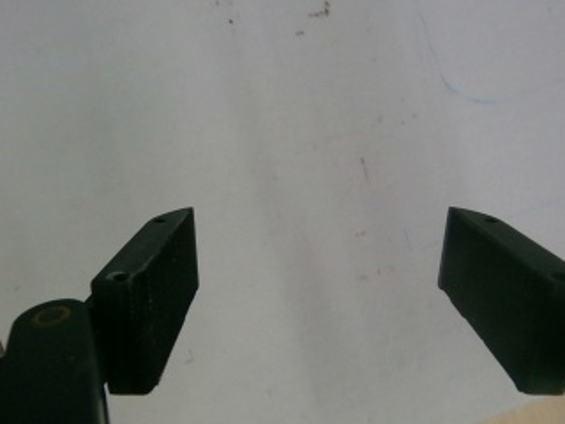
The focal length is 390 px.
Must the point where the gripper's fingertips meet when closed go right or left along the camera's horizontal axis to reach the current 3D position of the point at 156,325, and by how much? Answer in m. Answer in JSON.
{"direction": "left", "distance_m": 0.034}

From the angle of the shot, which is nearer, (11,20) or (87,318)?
(87,318)

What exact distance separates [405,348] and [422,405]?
4.0 cm

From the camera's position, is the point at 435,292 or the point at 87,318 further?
the point at 435,292

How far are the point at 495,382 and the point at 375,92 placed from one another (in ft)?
0.66

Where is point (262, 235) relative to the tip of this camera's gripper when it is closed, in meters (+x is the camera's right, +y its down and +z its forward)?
(-0.021, 0.008, 0.119)

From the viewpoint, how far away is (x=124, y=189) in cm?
22.4

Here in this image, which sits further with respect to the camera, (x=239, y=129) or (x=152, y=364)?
(x=239, y=129)

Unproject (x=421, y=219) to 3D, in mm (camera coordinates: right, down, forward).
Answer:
(86, 5, 238)

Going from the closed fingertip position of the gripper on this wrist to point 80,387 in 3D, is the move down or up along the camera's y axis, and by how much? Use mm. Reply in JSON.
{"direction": "down", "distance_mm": 17}

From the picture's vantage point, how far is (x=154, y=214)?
0.742ft

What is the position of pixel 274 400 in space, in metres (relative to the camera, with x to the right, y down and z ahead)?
(-0.005, 0.117, 0.238)

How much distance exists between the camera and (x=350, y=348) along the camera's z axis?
239mm

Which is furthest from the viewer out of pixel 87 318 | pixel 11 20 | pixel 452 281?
pixel 11 20

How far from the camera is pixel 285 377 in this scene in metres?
0.24

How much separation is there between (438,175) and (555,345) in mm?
182

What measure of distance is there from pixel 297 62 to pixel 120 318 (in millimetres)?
196

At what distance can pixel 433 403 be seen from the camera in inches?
9.66

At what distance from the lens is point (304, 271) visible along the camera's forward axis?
235 millimetres

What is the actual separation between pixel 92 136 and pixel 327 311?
0.570 feet

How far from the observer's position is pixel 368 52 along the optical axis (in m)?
0.23

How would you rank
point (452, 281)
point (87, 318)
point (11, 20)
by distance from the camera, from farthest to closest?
point (11, 20)
point (452, 281)
point (87, 318)

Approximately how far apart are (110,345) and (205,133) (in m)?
0.17

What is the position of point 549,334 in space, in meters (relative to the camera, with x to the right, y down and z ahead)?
(0.048, 0.022, 0.068)

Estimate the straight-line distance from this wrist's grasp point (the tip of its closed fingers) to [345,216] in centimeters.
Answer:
12.6

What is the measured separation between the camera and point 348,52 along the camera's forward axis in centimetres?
23.0

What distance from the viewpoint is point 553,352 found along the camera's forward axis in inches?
2.72
